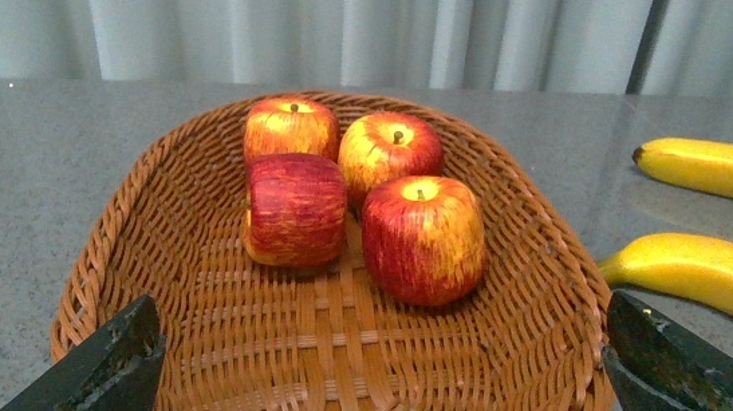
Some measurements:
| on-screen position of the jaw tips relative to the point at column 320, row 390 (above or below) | above |
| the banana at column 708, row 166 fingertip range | 44.4 cm |
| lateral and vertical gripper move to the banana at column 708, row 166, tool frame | right by 30.1 cm, down by 12.9 cm |
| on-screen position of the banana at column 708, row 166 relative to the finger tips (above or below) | above |
